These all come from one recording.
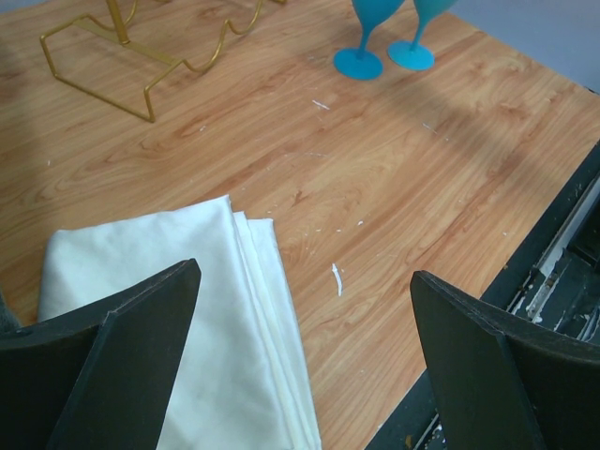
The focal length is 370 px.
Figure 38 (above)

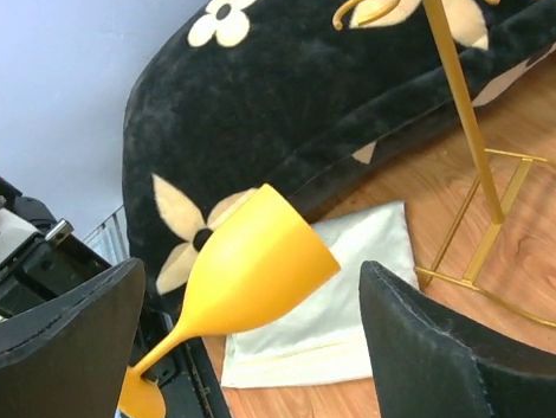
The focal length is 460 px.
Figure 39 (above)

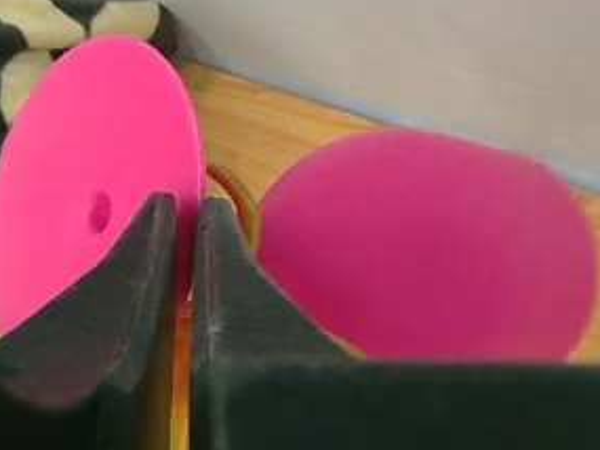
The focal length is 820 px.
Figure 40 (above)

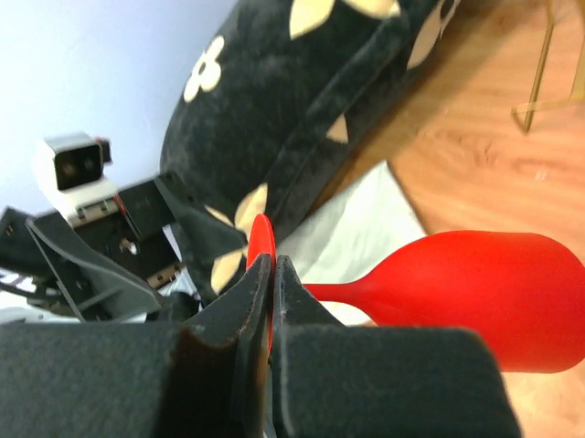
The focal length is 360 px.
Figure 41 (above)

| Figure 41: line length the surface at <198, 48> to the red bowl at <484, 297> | 75.9 centimetres |
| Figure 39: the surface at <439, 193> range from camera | 54.5 centimetres |
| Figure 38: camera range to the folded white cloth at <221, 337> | 29.2 centimetres |
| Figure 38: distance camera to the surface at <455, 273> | 37.0 centimetres |
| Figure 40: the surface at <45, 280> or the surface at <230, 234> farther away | the surface at <45, 280> |
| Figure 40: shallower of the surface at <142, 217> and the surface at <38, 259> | the surface at <142, 217> |
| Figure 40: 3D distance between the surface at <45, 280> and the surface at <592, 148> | 36.4 centimetres |
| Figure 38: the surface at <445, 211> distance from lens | 41.1 centimetres |
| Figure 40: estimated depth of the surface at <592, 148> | 46.2 centimetres |
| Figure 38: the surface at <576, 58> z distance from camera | 62.9 centimetres |
